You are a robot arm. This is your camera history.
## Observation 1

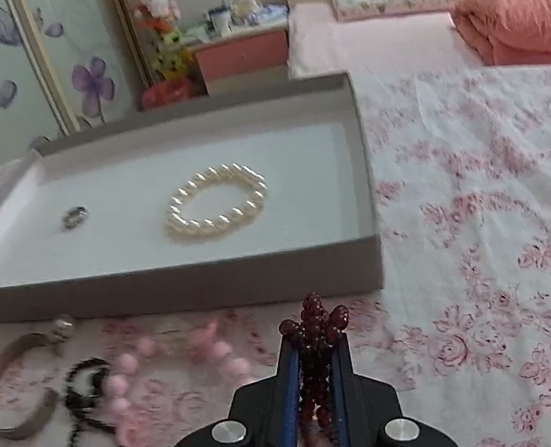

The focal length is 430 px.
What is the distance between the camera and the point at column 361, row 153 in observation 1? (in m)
Around 0.281m.
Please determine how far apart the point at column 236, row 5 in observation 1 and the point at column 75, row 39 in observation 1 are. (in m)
Around 0.818m.
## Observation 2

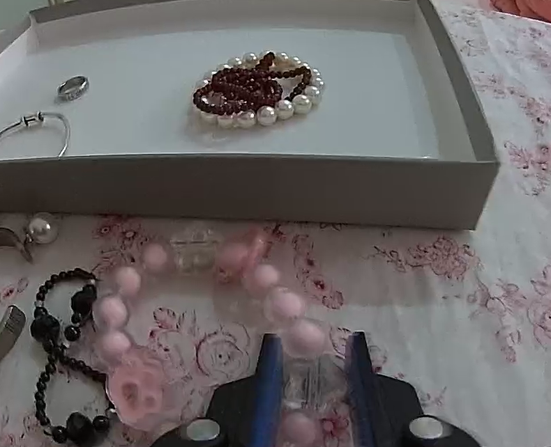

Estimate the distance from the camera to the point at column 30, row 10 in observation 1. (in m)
Around 1.316m.
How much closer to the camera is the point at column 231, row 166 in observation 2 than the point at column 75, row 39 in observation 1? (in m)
1.520m.
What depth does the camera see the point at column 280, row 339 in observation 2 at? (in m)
Around 0.119m.
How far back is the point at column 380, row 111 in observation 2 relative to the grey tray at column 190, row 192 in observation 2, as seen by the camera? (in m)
Around 0.054m.
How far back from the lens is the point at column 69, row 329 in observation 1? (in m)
Around 0.225m.
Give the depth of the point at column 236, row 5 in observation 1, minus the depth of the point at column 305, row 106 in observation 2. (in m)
1.789m.
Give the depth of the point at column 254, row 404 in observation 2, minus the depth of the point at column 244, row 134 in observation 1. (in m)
-0.268m.
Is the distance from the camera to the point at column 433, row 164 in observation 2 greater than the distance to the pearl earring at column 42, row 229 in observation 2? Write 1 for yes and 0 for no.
0
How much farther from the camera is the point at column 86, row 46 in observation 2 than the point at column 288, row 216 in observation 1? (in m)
0.039m.
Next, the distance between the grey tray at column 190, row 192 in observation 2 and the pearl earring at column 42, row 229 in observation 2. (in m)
Around 0.071m.
